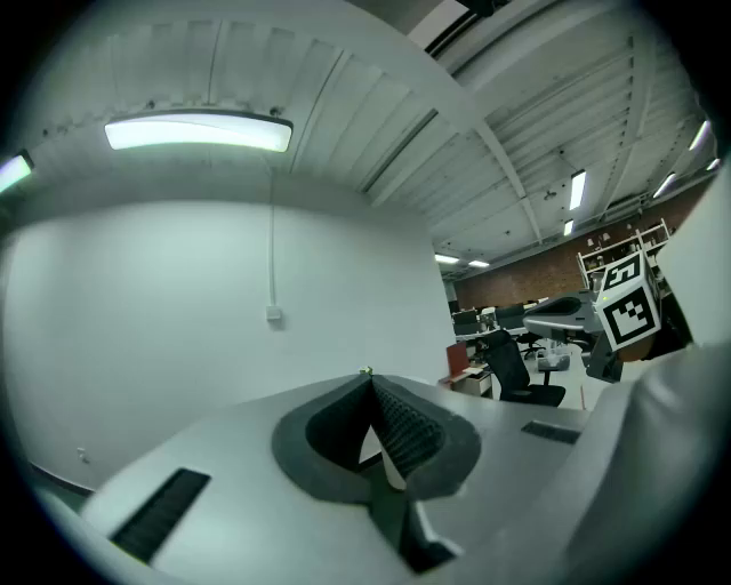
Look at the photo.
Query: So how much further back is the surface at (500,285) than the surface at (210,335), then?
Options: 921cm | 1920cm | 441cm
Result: 441cm
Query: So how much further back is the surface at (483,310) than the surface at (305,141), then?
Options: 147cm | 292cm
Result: 292cm
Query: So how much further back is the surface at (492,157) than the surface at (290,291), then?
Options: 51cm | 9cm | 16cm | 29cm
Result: 29cm
